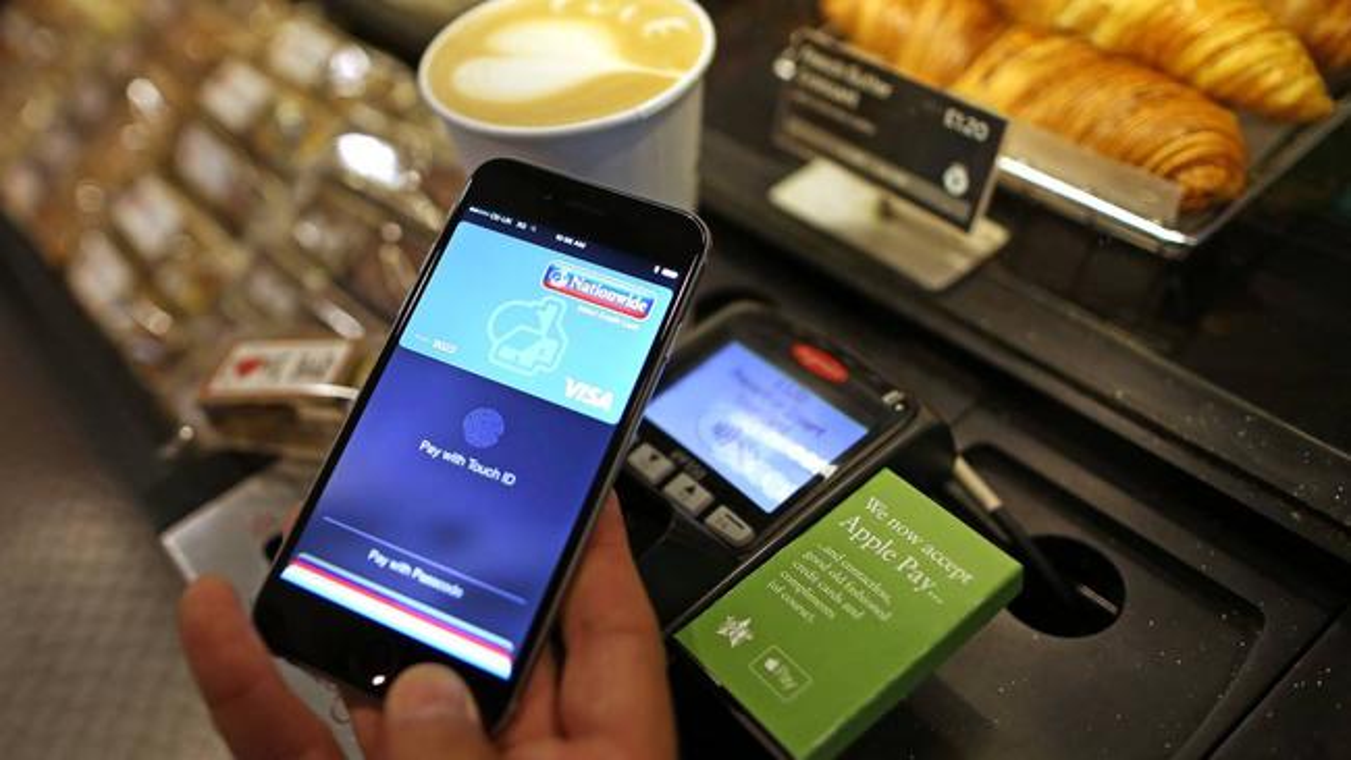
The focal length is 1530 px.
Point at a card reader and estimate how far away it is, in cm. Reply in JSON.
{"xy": [761, 443], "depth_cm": 42.4}
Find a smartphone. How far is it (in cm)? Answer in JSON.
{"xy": [483, 435], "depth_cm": 40.0}
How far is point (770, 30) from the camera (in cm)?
59.7
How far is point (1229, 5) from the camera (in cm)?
45.6
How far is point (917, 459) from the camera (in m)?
0.421
